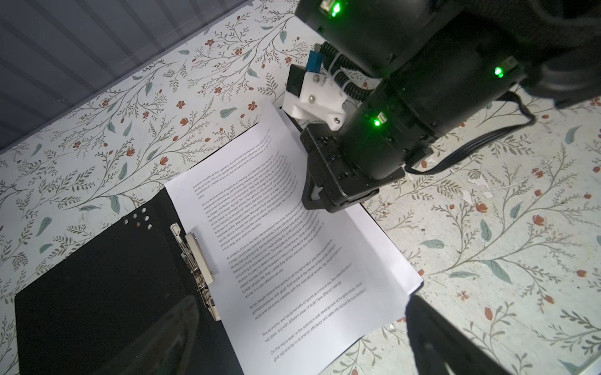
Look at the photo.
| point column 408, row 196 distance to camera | 27.2 cm. |
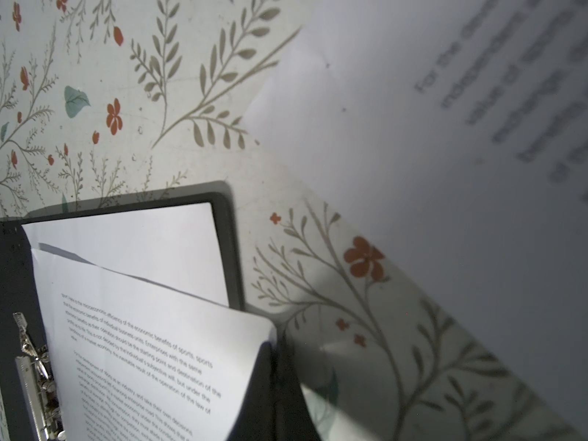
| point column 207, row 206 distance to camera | 9.8 cm. |
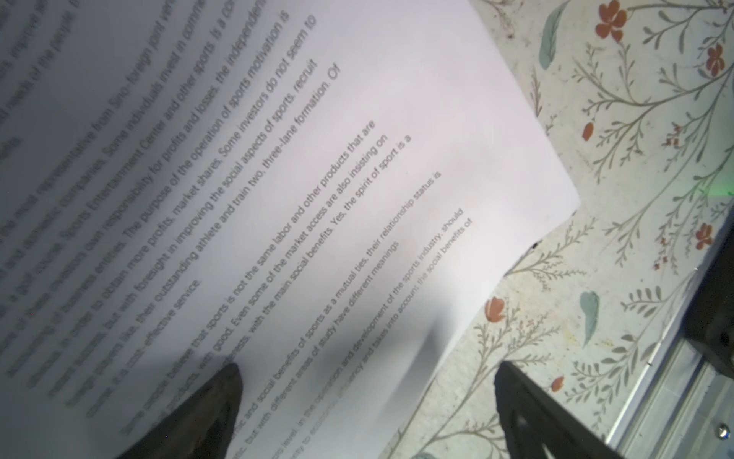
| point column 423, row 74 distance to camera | 10.5 cm. |
